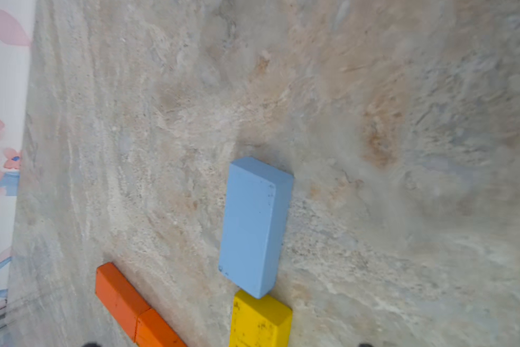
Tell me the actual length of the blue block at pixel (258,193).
approx. 63 mm
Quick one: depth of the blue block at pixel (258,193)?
approx. 168 mm
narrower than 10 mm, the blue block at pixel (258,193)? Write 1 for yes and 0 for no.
0
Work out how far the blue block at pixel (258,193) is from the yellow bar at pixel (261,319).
approx. 62 mm
